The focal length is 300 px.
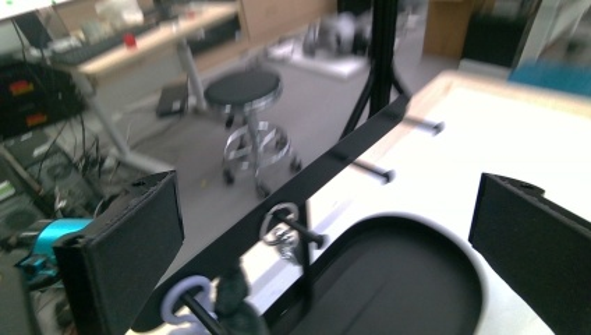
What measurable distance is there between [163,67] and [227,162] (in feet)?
2.150

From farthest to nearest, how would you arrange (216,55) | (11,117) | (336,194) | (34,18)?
(216,55) > (11,117) > (34,18) > (336,194)

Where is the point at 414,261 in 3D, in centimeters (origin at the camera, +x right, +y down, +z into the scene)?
(13.6, 10.8, 34.6)

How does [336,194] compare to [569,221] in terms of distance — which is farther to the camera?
[336,194]

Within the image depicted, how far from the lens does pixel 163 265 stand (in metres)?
0.080

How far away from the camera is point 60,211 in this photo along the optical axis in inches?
46.50

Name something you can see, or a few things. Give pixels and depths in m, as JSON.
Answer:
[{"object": "bar", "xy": [335, 164], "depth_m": 0.215}, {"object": "plush", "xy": [233, 296], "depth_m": 0.196}]

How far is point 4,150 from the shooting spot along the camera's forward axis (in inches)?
49.59

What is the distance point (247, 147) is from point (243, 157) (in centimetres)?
5.5

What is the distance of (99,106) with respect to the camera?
1.412 m

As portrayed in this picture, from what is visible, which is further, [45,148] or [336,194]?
[45,148]

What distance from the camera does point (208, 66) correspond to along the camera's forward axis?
8.250 feet

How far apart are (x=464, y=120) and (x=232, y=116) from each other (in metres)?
0.869

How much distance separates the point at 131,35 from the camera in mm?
1228

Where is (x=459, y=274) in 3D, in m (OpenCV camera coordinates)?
(0.178, 0.116, 0.327)

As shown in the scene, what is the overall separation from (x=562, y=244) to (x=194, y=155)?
1712mm

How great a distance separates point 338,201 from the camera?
431 mm

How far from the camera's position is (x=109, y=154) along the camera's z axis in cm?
166.9
